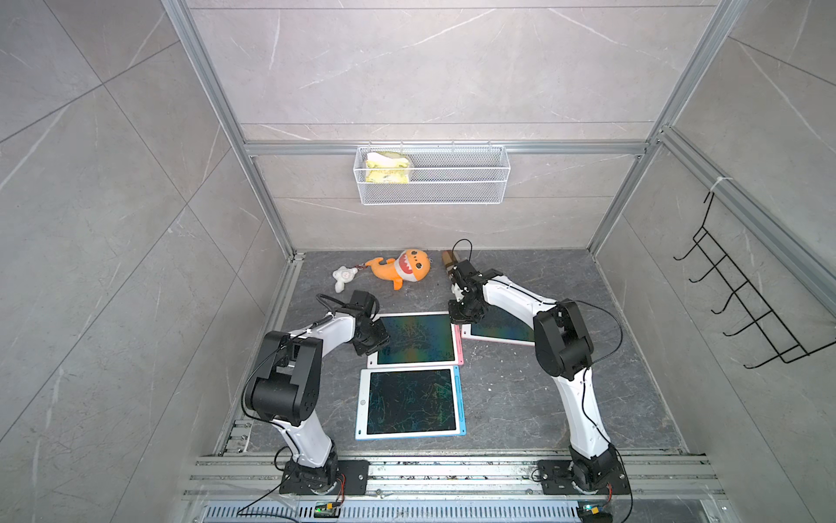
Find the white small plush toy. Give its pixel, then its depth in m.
(342, 276), 1.100 m
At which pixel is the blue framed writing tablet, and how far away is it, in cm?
(396, 402), 86.0 cm
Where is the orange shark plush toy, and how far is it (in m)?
(410, 265), 1.071 m
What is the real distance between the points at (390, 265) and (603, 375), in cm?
73.9
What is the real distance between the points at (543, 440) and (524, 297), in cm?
40.8
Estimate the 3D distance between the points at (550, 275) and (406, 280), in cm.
52.3
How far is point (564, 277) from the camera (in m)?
1.150
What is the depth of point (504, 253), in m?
1.221
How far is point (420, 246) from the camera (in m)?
1.248
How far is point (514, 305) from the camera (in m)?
0.674
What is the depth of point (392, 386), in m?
0.890
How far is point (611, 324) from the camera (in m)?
1.024
